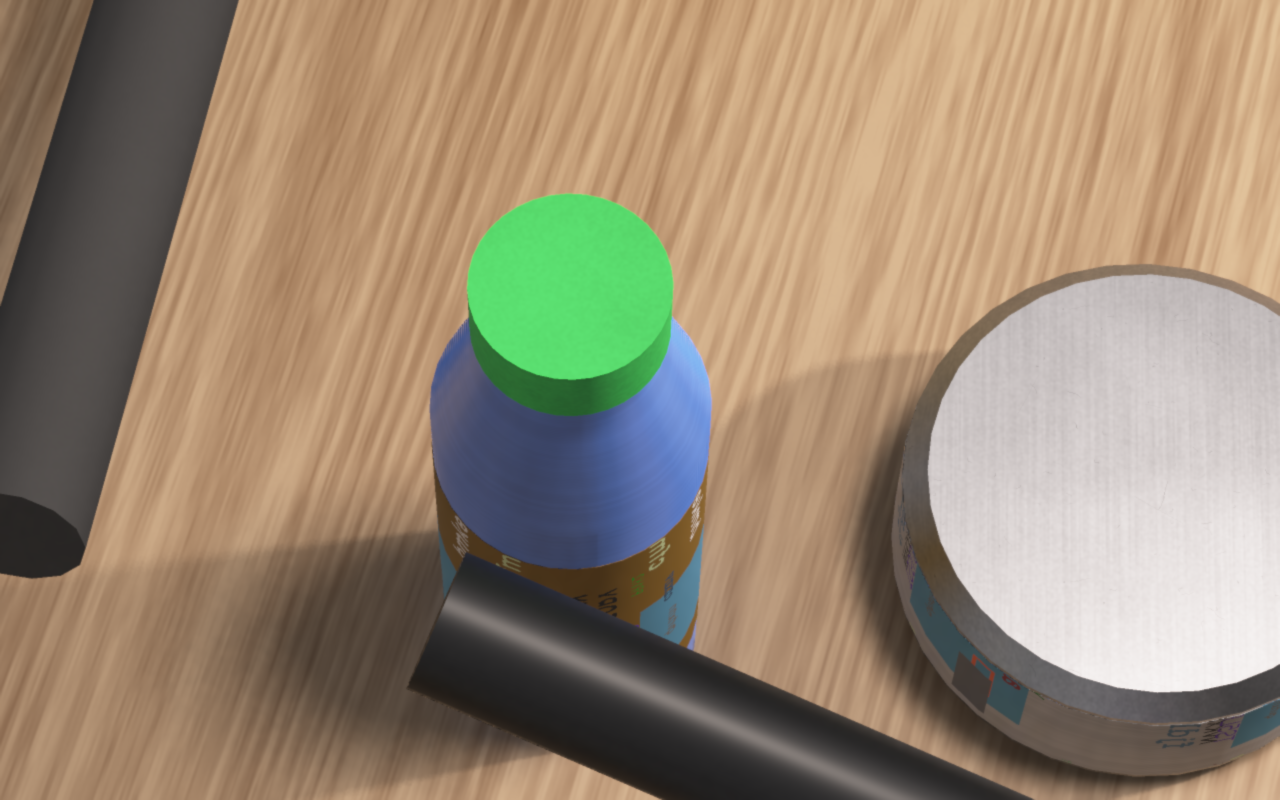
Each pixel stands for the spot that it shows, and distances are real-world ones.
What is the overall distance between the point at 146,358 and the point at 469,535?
121mm

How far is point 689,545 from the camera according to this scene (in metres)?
0.675

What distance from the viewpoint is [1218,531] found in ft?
2.332

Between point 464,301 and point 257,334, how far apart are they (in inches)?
1.49

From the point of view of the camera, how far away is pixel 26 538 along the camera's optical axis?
59.9 cm

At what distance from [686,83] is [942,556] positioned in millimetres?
121

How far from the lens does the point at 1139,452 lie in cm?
71.6

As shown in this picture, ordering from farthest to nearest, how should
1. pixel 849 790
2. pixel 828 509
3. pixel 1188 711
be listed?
pixel 828 509 > pixel 1188 711 > pixel 849 790

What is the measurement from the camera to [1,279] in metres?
0.766

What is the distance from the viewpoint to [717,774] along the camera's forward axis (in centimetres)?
60.8

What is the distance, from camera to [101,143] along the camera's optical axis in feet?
2.056

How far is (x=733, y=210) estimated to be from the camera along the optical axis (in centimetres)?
77.3

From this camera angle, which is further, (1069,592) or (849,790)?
(1069,592)

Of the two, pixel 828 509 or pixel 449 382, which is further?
pixel 828 509

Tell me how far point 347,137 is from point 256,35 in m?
0.028

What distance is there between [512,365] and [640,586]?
0.239 feet

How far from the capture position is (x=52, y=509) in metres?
0.592

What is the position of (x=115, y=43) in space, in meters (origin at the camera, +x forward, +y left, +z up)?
(0.638, 0.079, 0.054)

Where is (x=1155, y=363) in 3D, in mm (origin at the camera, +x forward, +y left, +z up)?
(723, -88, 6)

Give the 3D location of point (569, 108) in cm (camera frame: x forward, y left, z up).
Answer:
(78.2, 1.3, 5.4)

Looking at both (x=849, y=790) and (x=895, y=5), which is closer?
(x=849, y=790)

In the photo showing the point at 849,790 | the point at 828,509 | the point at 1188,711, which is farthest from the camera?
the point at 828,509

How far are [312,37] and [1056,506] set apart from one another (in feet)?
0.570
